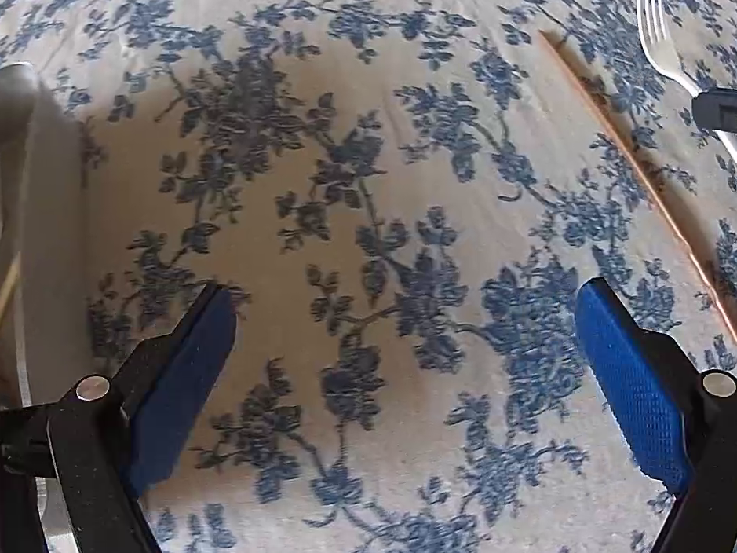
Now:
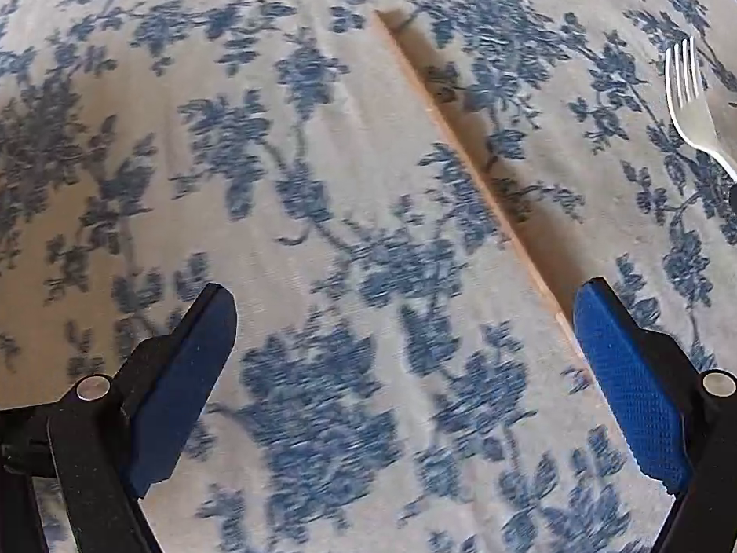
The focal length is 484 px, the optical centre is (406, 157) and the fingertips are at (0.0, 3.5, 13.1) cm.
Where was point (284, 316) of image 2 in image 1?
[512, 253]
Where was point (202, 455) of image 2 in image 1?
[452, 368]
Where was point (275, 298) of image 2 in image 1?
[503, 239]
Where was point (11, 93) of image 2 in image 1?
[198, 65]
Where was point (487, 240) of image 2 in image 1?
[640, 202]
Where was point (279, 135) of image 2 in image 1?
[486, 119]
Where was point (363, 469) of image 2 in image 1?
[577, 366]
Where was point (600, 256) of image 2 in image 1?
[710, 218]
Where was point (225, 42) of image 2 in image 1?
[422, 43]
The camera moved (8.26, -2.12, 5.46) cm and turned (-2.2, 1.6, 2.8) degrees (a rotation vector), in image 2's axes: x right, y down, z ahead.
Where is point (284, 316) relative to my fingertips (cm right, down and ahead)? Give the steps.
Match in image 1: (512, 253)
Lens distortion: small
With the camera's turn undone = (512, 253) rotated by (2.2, -1.6, -2.8) degrees = (501, 228)
Disparity in x = 501 - 284 = 217 px
Pixels from centre = 501 - 406 = 95 px
Depth = (focal length · move right - pixels from centre · move ahead) / disparity = (484 · 8.26 - 95 · 5.46) / 217 = (3997.84 - 518.7) / 217 = 3479.14 / 217 = 16.0 cm
Right of the camera ≈ -4.3 cm
Down from the camera ≈ 5.6 cm
Offset = (right, down, depth) - fingertips = (-4.3, 5.6, 16.0) - (0.0, 3.5, 13.1) = (-4.3, 2.1, 2.9) cm
Is that point where the fingertips would close? no
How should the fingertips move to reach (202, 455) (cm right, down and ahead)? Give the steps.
Match in image 1: (452, 368)
Lens distortion: too large to triangulate
Depth by eye ≈ 12.4 cm
Right of the camera ≈ -6.6 cm
Down from the camera ≈ 9.6 cm
Offset = (right, down, depth) - fingertips = (-6.6, 9.6, 12.4) - (0.0, 3.5, 13.1) = (-6.6, 6.1, -0.7) cm
Is that point where the fingertips would close? no
